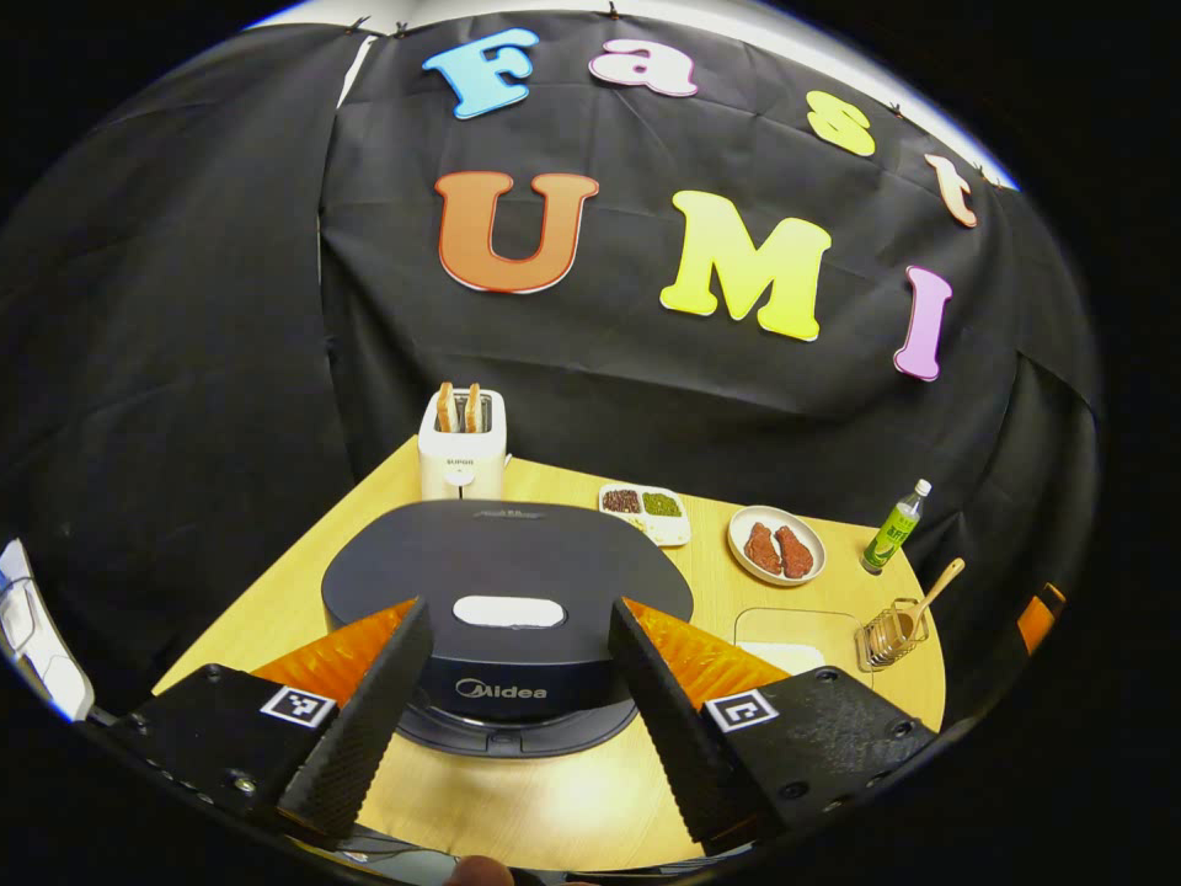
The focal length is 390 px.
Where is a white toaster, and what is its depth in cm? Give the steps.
Location: (463, 444)
Edges: (418, 445), (506, 443)
Apparent size = √((506 − 418)² + (445 − 443)²) = 88 px
Physical size ≈ 11.1 cm
Depth = focal length × physical size ÷ apparent size = 390 × 11.1 ÷ 88 = 49.2 cm
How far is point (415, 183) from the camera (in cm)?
59.1
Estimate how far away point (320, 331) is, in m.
0.750
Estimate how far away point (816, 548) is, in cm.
51.2
